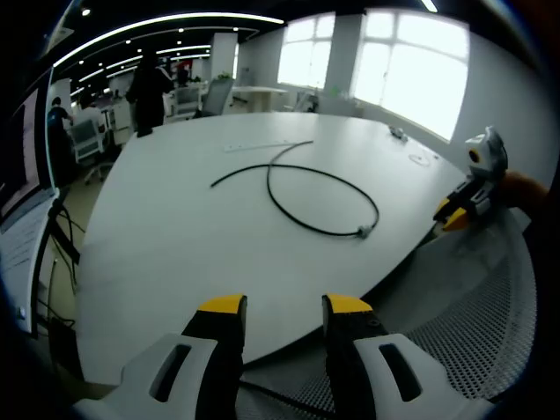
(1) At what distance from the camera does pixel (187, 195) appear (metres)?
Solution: 0.362
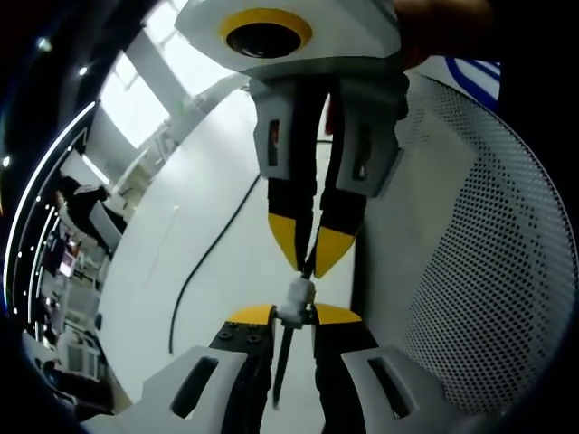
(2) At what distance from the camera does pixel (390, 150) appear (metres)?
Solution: 0.072
